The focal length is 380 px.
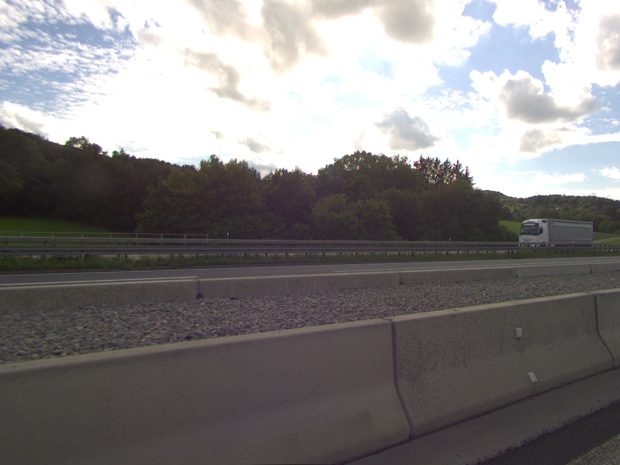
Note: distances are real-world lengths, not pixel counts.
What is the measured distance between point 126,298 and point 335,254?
19898mm

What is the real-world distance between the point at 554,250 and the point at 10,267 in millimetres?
44621

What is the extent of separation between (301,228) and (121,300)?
3877 cm

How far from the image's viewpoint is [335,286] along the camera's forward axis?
583 centimetres

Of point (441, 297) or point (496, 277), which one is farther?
point (496, 277)

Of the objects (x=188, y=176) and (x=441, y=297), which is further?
(x=188, y=176)

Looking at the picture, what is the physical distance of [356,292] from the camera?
17.9 feet

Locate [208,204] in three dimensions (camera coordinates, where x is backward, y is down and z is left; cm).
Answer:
(-4089, -290, 1098)

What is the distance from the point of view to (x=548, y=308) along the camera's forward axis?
435 cm

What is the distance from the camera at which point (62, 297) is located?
393 cm

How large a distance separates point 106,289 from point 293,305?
6.86 feet

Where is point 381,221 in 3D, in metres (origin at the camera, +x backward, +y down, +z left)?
(-50.61, -1.45, -9.44)

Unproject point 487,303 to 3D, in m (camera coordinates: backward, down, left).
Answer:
(-5.06, 0.90, -2.32)

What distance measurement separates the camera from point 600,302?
16.9 feet

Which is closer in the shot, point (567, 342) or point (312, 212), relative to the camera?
point (567, 342)

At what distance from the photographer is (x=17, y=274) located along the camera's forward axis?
581 cm

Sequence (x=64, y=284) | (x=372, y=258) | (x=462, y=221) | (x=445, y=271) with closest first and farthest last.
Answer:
(x=64, y=284)
(x=445, y=271)
(x=372, y=258)
(x=462, y=221)

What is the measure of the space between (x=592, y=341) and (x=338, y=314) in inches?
130

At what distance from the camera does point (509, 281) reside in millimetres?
7310

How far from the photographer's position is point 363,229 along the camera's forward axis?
4877 cm

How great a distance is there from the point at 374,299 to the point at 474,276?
11.9ft

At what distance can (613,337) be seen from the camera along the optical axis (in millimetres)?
5050

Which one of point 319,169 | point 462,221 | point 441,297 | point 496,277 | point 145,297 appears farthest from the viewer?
point 319,169
